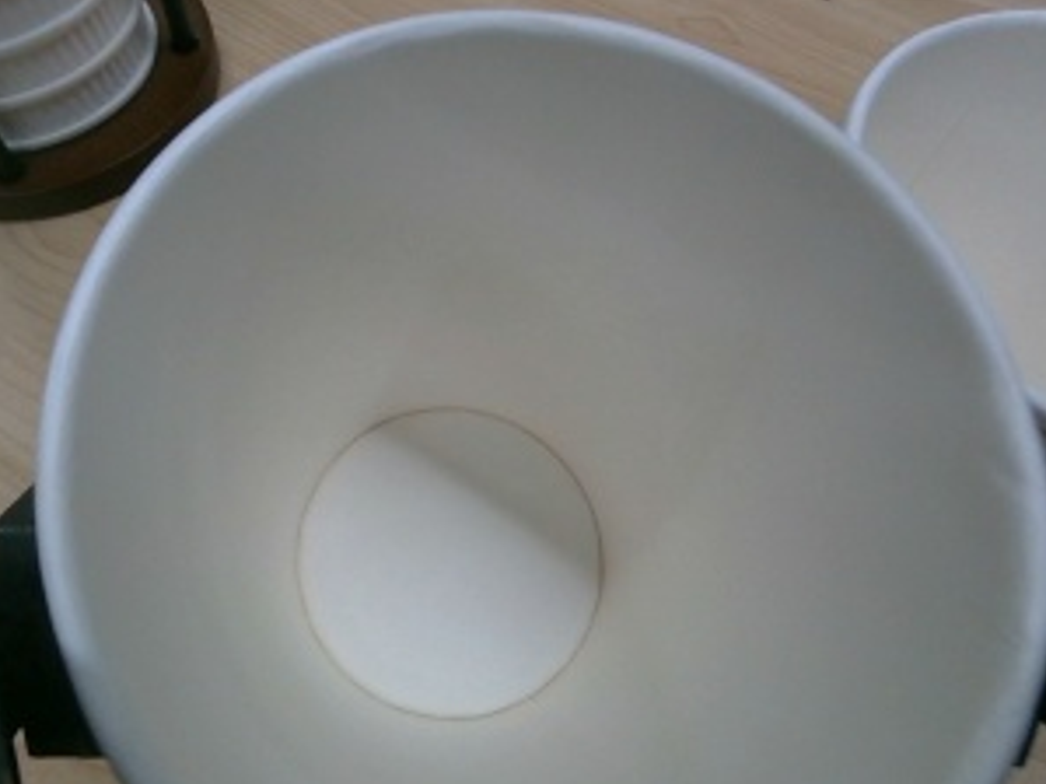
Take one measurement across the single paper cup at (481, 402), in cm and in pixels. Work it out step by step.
Actual span ≈ 7.9 cm
Edges: (47, 402), (1023, 402)
Span in the image = 1023 - 47 = 976 px
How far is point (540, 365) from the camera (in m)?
0.11
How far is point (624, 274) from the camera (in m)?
0.09
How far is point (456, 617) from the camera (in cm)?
12.0
